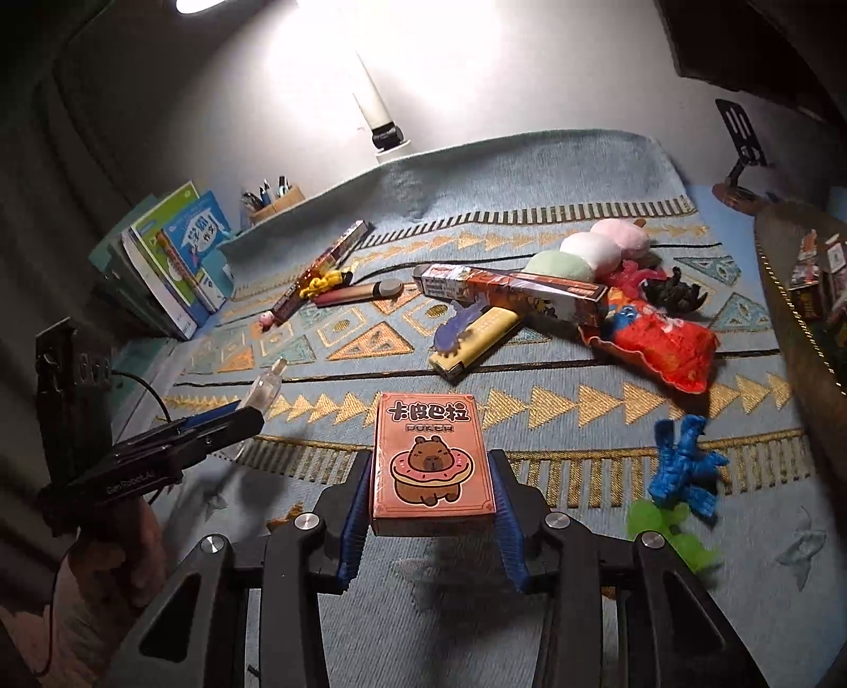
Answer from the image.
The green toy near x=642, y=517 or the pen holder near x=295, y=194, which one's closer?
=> The green toy.
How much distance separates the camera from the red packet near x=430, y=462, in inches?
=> Around 4.2 in.
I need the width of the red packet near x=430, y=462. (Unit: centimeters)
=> Around 3.8 cm.
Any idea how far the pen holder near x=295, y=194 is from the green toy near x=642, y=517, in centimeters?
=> Around 53.3 cm.
